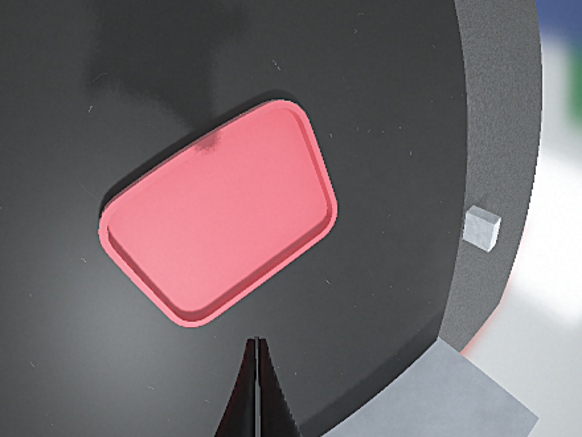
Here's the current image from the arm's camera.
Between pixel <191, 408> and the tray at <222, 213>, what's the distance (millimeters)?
about 220 millimeters
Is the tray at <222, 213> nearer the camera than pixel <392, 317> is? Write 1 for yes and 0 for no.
1
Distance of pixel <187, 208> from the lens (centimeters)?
about 18.2 centimeters
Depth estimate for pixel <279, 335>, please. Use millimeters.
about 278 millimeters
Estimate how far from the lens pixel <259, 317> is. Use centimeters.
about 25.4 centimeters
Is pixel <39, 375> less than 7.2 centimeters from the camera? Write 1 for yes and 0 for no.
0
